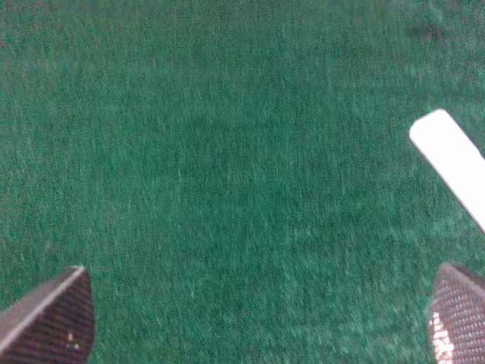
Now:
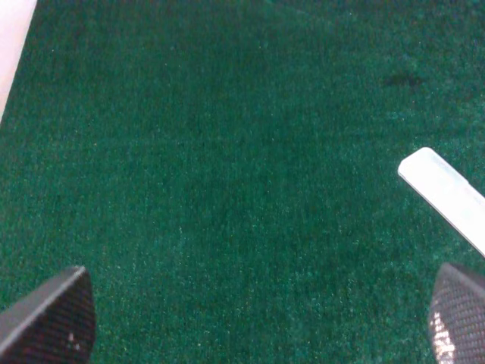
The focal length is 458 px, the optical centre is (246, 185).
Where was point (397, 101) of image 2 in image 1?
[417, 55]
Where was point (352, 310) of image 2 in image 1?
[348, 273]
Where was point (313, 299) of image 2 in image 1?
[310, 259]
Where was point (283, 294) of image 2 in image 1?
[280, 251]
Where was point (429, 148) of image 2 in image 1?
[444, 110]
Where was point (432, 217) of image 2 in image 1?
[438, 184]
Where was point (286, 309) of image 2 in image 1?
[282, 267]
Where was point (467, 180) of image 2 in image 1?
[479, 151]
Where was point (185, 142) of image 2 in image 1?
[186, 76]
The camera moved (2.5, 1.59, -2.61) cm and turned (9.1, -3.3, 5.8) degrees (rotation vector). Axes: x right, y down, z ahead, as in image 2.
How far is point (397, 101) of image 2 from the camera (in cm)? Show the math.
Same point in image 1: (417, 55)
Lens distortion: small
With the camera's turn undone = (417, 55) rotated by (-9.1, 3.3, -5.8) degrees = (431, 111)
Disparity in x = 431 - 397 = 34 px
Pixels from centre = 431 - 246 = 185 px
Depth = (focal length · move right - pixels from centre · move ahead) / disparity = (458 · 2.5 - 185 · (-2.61)) / 34 = (1145 - (-482.85)) / 34 = 1627.85 / 34 = 47.9 cm
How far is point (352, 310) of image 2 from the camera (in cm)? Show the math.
Same point in image 1: (348, 273)
Lens distortion: small
With the camera's turn undone = (348, 273) rotated by (-9.1, 3.3, -5.8) degrees = (394, 340)
Disparity in x = 394 - 352 = 42 px
Pixels from centre = 394 - 246 = 148 px
Depth = (focal length · move right - pixels from centre · move ahead) / disparity = (458 · 2.5 - 148 · (-2.61)) / 42 = (1145 - (-386.28)) / 42 = 1531.28 / 42 = 36.5 cm
